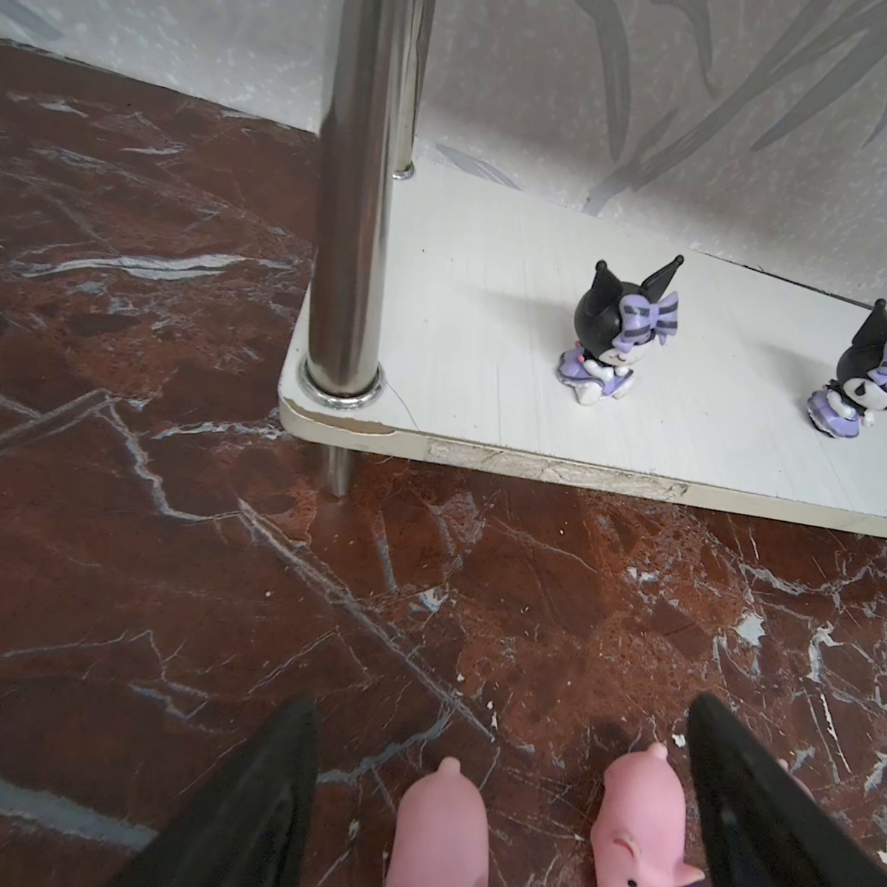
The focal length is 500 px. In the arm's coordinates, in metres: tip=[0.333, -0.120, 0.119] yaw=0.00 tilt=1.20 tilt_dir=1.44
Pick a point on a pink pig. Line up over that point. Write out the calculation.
Pink pig: pixel (440, 836)
Going straight down, the gripper lands at: (409, 798)
Gap right in the picture ≈ 0.010 m
Gap up in the picture ≈ -0.009 m
Picture right, in the arm's axes = (cos(yaw), sin(yaw)) = (cos(0.00), sin(0.00)) = (1.000, 0.000)
Picture up, in the arm's axes = (-sin(yaw), cos(yaw)) = (0.000, 1.000)
Move = gap right · picture right + gap up · picture up = 0.010 · (1.000, 0.000) + (-0.009) · (0.000, 1.000) = (0.010, -0.009) m
Target = tip + move = (0.333, -0.120) + (0.010, -0.009) = (0.343, -0.129) m
Length of the move = √(0.010² + (-0.009)²) = 0.013 m
Lined up to begin with (within 0.02 m)? 0.013 < 0.02, so yes
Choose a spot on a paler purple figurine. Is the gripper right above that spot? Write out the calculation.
Paler purple figurine: pixel (627, 315)
Going straight down, the gripper lands at: (409, 798)
Gap right in the picture ≈ 0.047 m
Gap up in the picture ≈ 0.133 m
Picture right, in the arm's axes = (cos(yaw), sin(yaw)) = (cos(0.00), sin(0.00)) = (1.000, 0.000)
Picture up, in the arm's axes = (-sin(yaw), cos(yaw)) = (0.000, 1.000)
Move = gap right · picture right + gap up · picture up = 0.047 · (1.000, 0.000) + 0.133 · (0.000, 1.000) = (0.047, 0.133) m
Target = tip + move = (0.333, -0.120) + (0.047, 0.133) = (0.380, 0.013) m
Length of the move = √(0.047² + 0.133²) = 0.141 m
Lined up (within 0.02 m)? 0.141 ≥ 0.02, so no
